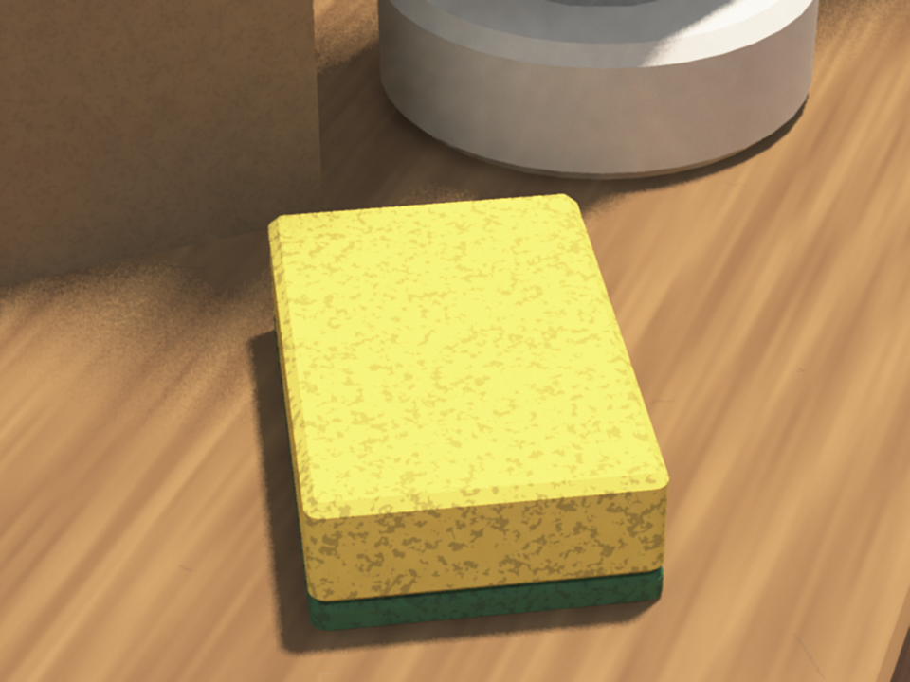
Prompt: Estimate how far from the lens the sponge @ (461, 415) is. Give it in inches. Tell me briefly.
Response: 16.5 inches from the camera.

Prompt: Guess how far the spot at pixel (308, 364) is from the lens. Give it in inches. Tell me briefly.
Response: About 17.0 inches.

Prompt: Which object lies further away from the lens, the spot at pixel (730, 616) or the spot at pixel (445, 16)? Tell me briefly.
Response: It would be the spot at pixel (445, 16).

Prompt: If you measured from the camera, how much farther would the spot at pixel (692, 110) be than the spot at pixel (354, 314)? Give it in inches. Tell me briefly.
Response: Close to 3.3 inches.

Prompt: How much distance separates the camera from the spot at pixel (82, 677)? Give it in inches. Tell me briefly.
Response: Roughly 15.9 inches.

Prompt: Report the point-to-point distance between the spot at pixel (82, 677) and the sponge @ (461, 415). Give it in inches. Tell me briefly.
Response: About 3.2 inches apart.

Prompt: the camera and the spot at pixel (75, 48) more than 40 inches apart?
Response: No.

